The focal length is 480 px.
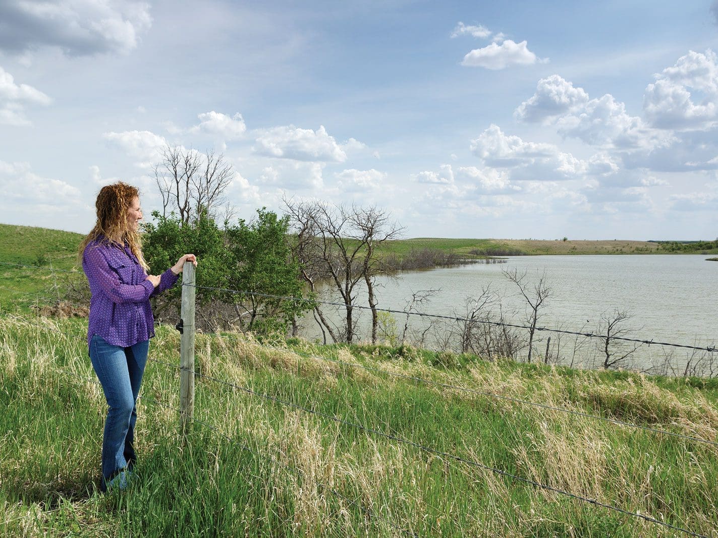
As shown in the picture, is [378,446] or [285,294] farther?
[285,294]

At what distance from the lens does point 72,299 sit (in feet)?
82.4

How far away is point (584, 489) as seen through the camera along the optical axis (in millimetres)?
3078

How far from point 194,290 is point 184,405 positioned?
0.82 m

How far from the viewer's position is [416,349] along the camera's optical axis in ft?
44.6

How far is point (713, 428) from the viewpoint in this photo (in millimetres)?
5179

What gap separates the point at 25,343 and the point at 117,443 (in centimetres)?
431

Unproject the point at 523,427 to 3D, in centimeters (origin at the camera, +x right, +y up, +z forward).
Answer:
(151, -146, 444)

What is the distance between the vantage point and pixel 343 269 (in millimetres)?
32796

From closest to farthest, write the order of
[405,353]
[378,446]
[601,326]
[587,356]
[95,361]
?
[95,361]
[378,446]
[405,353]
[587,356]
[601,326]

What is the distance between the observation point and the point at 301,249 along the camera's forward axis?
2914 centimetres

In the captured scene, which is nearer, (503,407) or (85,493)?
(85,493)

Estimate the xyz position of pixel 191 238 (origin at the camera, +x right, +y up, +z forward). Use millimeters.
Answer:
(-7251, 1306, 20565)

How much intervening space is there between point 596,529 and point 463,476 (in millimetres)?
933

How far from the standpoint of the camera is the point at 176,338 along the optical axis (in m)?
8.09

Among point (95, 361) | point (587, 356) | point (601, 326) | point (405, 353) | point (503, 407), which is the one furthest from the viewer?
point (601, 326)

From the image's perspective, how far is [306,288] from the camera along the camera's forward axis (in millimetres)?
40176

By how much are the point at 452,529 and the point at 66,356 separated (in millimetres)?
4683

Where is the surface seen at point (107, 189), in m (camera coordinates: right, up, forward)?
(-1.52, 0.48, 2.85)

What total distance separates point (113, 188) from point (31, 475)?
1847 mm

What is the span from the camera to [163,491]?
8.70 feet

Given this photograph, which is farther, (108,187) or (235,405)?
(235,405)

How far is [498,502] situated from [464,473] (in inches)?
14.6
